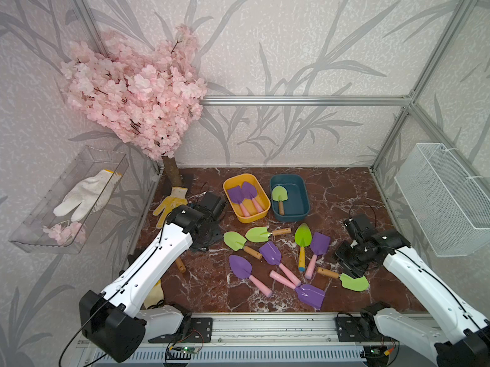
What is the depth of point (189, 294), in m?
0.828
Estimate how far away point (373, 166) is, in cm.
125.6
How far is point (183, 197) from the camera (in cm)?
109.9
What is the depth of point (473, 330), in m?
0.394
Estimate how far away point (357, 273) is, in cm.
67.8
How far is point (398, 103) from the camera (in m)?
0.970
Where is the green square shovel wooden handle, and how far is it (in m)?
(279, 194), 1.108 m
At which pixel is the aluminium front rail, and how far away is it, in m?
(312, 331), 0.764 m
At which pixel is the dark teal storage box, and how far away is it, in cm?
(296, 208), 104.6 cm
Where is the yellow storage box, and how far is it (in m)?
(249, 202), 1.081 m
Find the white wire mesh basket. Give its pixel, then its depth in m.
(459, 221), 0.620 m
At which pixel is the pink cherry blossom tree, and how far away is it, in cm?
(149, 94), 67.2 cm
